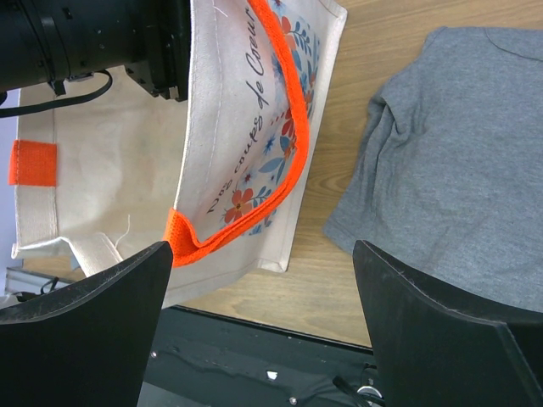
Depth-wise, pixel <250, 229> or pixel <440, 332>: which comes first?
pixel <440, 332>

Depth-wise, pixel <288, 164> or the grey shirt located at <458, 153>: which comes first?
the grey shirt located at <458, 153>

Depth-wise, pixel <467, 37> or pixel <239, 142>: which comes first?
pixel <239, 142>

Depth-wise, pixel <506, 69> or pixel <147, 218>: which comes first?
pixel <506, 69>

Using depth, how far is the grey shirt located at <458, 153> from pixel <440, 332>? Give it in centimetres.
around 29.2 cm

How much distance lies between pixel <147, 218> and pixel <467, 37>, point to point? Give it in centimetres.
around 38.7 cm

